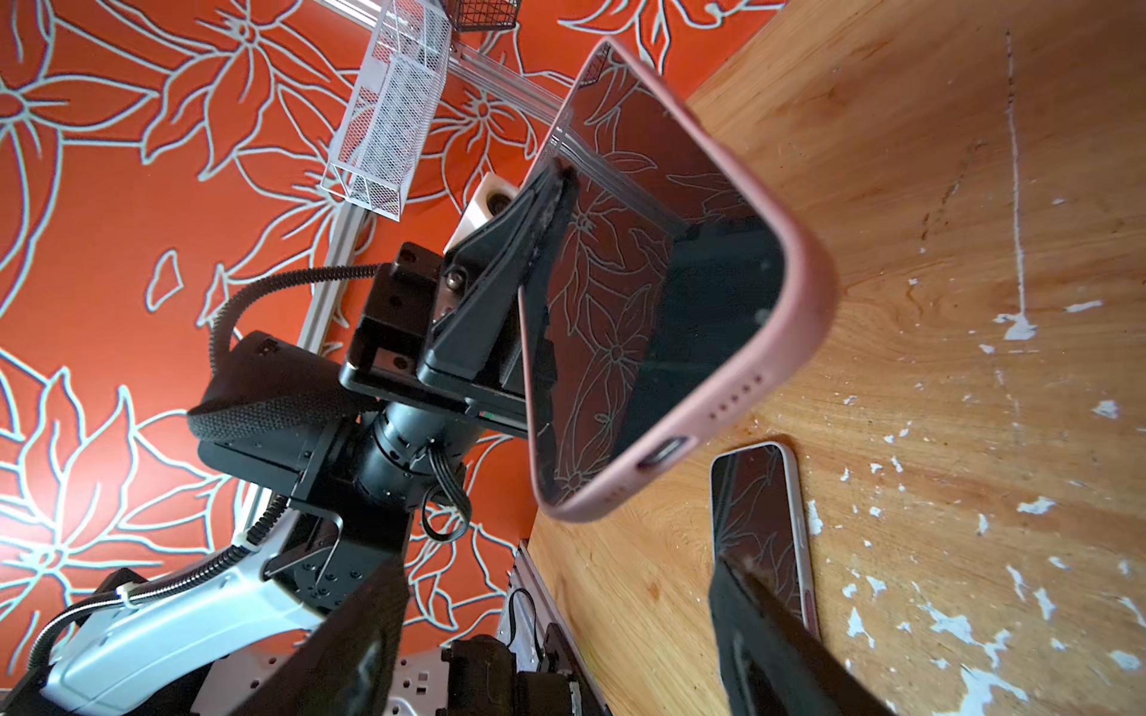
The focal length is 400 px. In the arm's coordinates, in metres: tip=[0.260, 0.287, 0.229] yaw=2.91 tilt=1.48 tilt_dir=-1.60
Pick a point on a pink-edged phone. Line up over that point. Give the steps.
Pink-edged phone: pixel (658, 339)
Where the gripper would land: (1066, 676)
Error right in the picture ≈ 0.056 m, ignoring height (the point only appears left of the landing spot because of the viewpoint)
Error up in the picture ≈ 0.015 m
Picture right, in the arm's axes = (cos(yaw), sin(yaw)) = (cos(2.91), sin(2.91)) = (-0.973, 0.230)
Picture up, in the arm's axes = (-sin(yaw), cos(yaw)) = (-0.230, -0.973)
Move = error right × picture right + error up × picture up = 0.056 × (-0.973, 0.230) + 0.015 × (-0.230, -0.973) = (-0.058, -0.002) m
Goal = tip + move = (0.260, 0.287) + (-0.058, -0.002) = (0.202, 0.285) m
Distance to move = √((-0.058)² + (-0.002)²) = 0.058 m
Lined up to begin with (within 0.02 m)? 0.058 ≥ 0.02, so no
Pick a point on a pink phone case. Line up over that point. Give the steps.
Pink phone case: pixel (782, 346)
Where the gripper would land: (1066, 676)
Error right in the picture ≈ 0.071 m, ignoring height (the point only appears left of the landing spot because of the viewpoint)
Error up in the picture ≈ -0.002 m
Picture right, in the arm's axes = (cos(yaw), sin(yaw)) = (cos(2.91), sin(2.91)) = (-0.973, 0.230)
Picture up, in the arm's axes = (-sin(yaw), cos(yaw)) = (-0.230, -0.973)
Move = error right × picture right + error up × picture up = 0.071 × (-0.973, 0.230) + (-0.002) × (-0.230, -0.973) = (-0.069, 0.018) m
Goal = tip + move = (0.260, 0.287) + (-0.069, 0.018) = (0.191, 0.305) m
Distance to move = √((-0.069)² + 0.018²) = 0.071 m
Lined up to begin with (within 0.02 m)? 0.071 ≥ 0.02, so no
